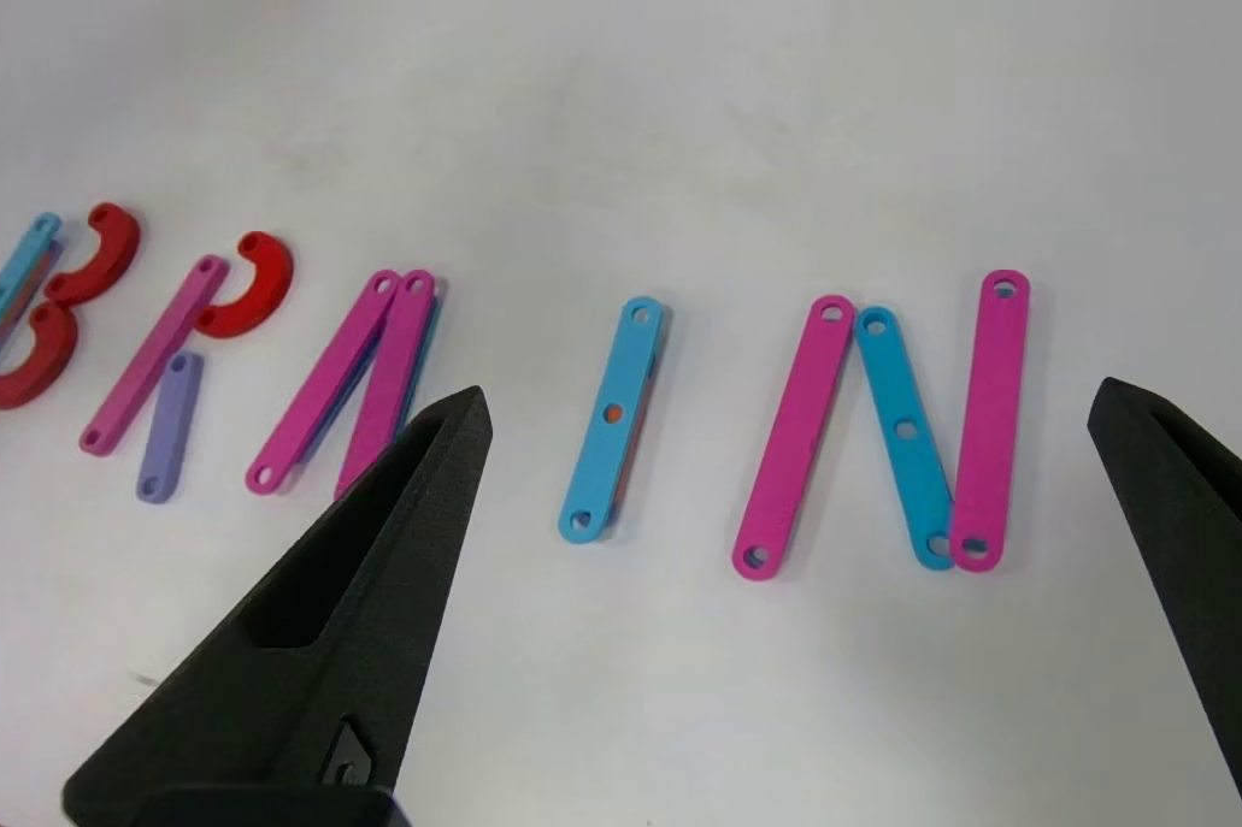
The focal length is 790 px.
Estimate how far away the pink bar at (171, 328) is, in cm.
42.7
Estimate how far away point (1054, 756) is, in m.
0.266
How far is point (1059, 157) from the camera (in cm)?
35.8
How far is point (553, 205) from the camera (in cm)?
41.4
